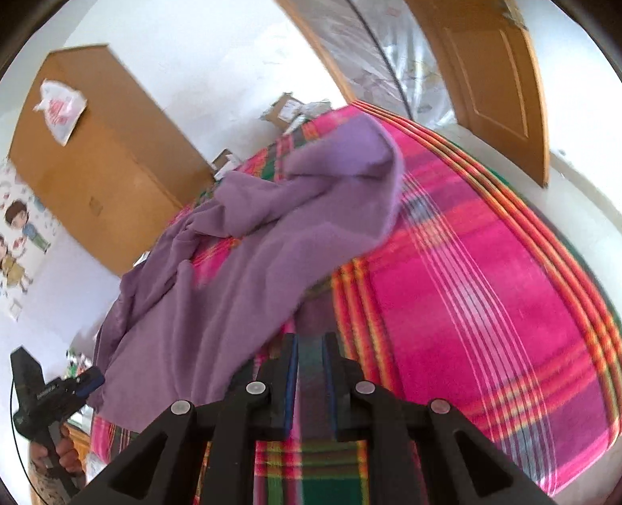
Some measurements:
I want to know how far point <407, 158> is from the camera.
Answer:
About 25.1 cm
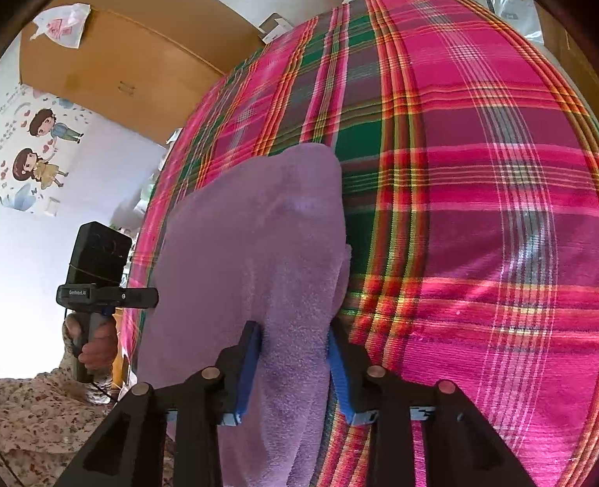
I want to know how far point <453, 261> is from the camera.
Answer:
About 9.6 cm
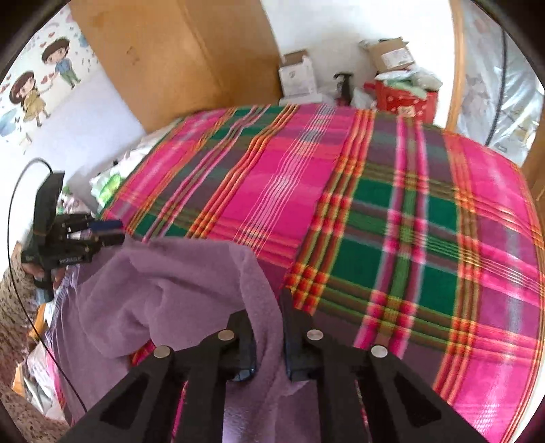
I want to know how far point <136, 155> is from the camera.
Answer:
About 58.6 cm
